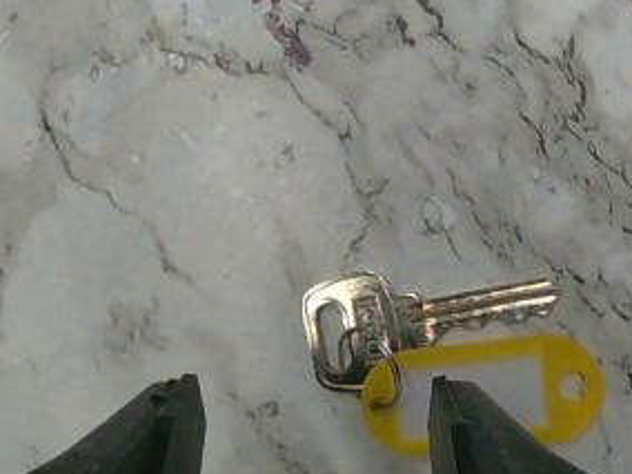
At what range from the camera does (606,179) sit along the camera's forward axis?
0.170 metres

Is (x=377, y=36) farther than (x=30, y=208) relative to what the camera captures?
No

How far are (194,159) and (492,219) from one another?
6.7 cm

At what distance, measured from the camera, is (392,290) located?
0.183 meters

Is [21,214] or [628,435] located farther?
[21,214]

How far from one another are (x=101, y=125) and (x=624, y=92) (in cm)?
11.3

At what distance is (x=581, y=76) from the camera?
0.171 metres

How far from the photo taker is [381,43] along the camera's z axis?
0.182 m

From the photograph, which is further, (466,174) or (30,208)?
(30,208)

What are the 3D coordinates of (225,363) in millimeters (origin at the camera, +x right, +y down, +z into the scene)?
(-20, 28, 195)

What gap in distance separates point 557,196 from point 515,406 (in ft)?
0.142

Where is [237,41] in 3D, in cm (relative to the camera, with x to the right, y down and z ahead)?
(-1.7, -4.2, 19.2)

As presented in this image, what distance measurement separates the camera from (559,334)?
0.173 metres

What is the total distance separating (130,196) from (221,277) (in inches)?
1.11

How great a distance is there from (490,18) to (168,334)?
0.098 metres

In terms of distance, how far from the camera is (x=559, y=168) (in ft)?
0.567

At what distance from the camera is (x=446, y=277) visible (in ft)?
0.590

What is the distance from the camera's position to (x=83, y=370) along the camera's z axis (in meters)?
0.205

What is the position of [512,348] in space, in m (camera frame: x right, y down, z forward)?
(0.040, 0.023, 0.175)

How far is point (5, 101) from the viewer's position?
0.209m

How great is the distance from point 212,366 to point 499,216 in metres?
0.071
